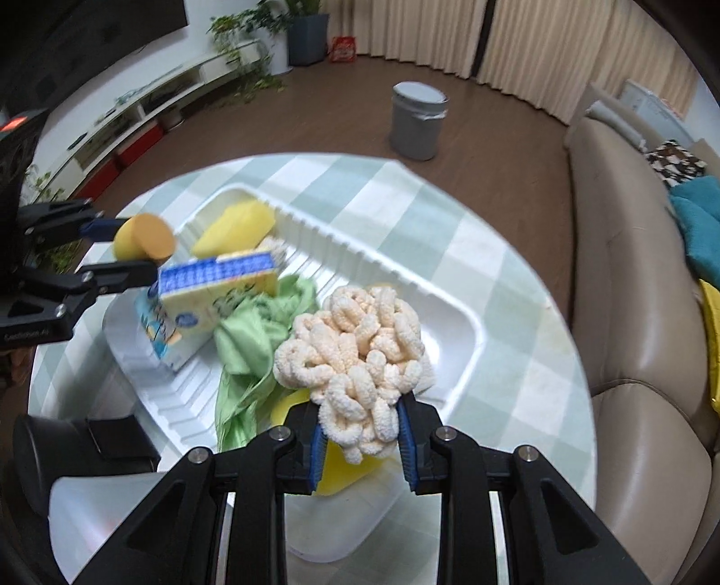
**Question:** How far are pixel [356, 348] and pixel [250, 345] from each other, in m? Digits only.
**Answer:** 0.058

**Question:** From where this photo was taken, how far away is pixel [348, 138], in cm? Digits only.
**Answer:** 104.3

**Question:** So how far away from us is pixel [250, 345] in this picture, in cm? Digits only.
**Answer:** 12.6

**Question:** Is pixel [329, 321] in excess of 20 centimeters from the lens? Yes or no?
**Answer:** No.

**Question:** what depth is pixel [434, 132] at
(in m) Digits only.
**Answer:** 0.851

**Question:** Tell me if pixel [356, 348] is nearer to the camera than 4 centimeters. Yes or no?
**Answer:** No.

